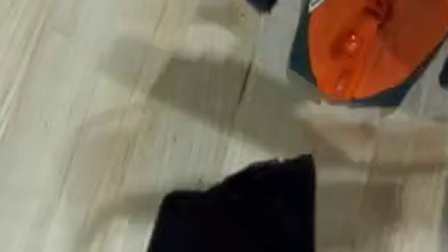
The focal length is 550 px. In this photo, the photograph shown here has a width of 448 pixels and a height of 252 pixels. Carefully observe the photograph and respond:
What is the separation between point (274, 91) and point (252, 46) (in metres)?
0.034

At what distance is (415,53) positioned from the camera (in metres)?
0.312

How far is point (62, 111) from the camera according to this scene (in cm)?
36.9

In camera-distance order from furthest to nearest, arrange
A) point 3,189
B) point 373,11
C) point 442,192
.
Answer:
point 3,189 → point 442,192 → point 373,11

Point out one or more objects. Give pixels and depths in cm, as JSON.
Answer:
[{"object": "bag", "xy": [365, 25], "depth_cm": 27.2}]

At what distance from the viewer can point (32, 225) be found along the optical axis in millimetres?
354

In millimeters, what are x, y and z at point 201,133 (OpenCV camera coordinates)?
(-13, 5, 356)

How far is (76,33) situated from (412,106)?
225mm

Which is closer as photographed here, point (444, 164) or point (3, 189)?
point (444, 164)

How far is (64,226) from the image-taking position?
0.352 metres

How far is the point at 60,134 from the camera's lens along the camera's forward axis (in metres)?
0.365

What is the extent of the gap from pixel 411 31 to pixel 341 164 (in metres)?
0.095

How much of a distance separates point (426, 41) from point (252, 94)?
0.115 m

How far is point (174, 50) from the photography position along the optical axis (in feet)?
1.216

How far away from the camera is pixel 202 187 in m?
0.348

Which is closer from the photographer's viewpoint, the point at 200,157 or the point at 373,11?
the point at 373,11

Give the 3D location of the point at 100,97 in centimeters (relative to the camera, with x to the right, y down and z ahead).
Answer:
(-7.7, -1.8, 36.9)

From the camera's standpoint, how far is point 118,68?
372mm
